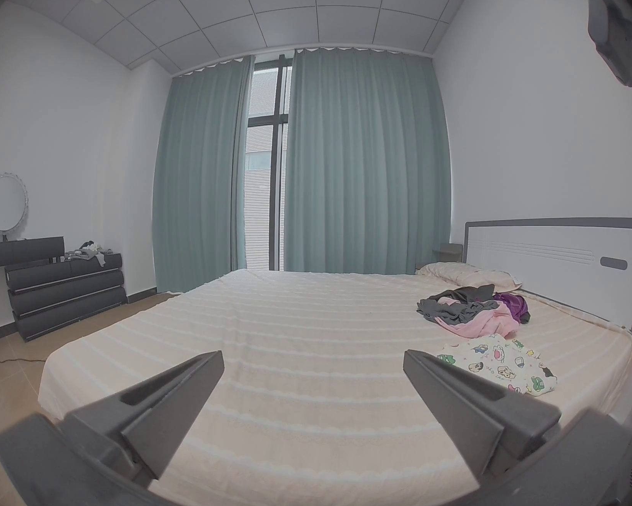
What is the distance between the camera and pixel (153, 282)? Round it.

Close to 198 centimeters.

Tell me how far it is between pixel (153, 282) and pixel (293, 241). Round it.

About 181 centimeters, straight-line.

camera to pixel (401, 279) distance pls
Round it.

Around 135 centimeters.

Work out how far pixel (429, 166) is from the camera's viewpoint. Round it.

Approximately 176 centimeters.

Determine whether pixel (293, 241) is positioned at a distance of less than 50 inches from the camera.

nope

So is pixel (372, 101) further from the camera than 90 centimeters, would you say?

yep

